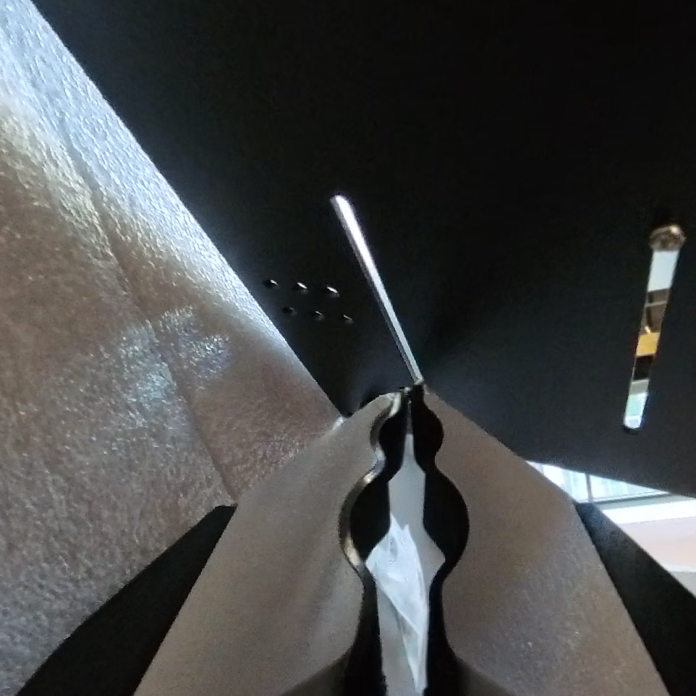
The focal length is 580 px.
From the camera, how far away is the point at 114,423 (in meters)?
0.102

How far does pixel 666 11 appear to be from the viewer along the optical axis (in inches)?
2.47

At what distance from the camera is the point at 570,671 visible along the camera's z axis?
0.199ft

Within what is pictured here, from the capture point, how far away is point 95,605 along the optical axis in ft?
0.290

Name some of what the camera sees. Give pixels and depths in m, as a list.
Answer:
- black perforated plate [471,55]: 0.076 m

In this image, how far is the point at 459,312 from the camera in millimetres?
122

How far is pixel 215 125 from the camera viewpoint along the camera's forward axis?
0.349ft

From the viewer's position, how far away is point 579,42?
69 millimetres
